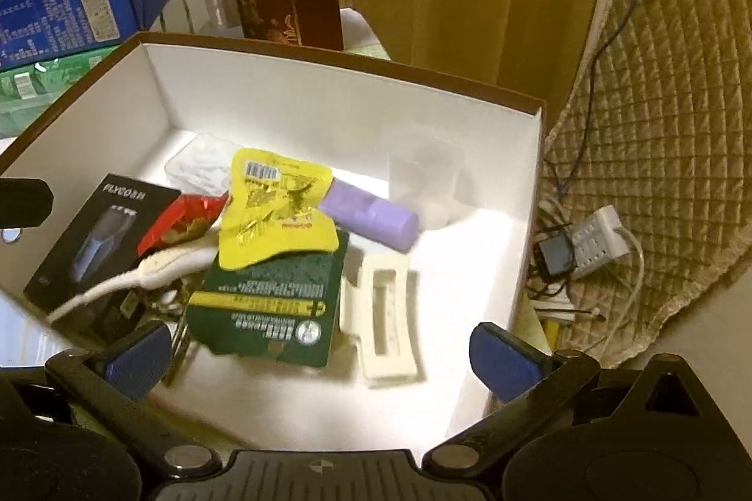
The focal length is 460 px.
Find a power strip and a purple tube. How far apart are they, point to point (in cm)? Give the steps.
Power strip: pixel (591, 245), depth: about 59.5 cm
Purple tube: pixel (371, 214), depth: about 33.4 cm
Offset in the image plane: about 37.2 cm
Depth offset = 59.5 - 33.4 = 26.1 cm
Distance = sqrt(offset in the image plane^2 + depth offset^2) = sqrt(37.2^2 + 26.1^2) = 45.4 cm
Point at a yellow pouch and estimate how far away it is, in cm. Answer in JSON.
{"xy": [279, 214], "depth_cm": 32.3}
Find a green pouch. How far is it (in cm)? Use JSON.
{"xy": [274, 306], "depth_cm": 27.4}
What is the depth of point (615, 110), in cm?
62.0
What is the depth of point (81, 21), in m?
0.378
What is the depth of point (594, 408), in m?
0.074
